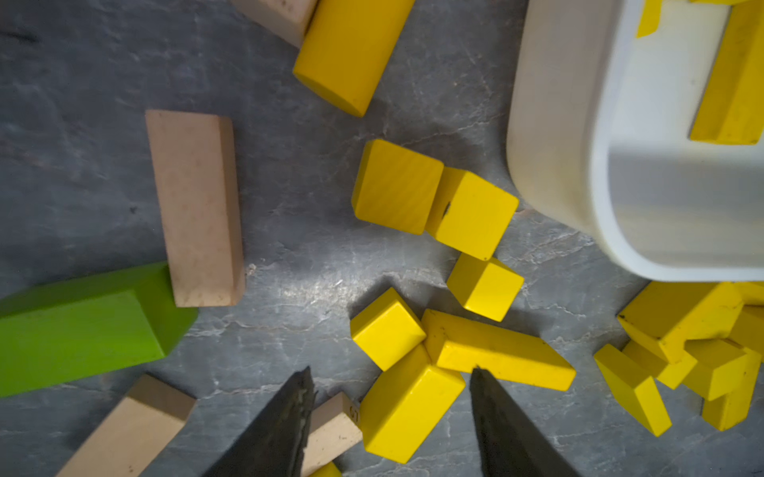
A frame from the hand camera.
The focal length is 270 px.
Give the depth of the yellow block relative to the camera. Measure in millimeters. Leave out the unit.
139

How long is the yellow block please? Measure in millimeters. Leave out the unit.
57

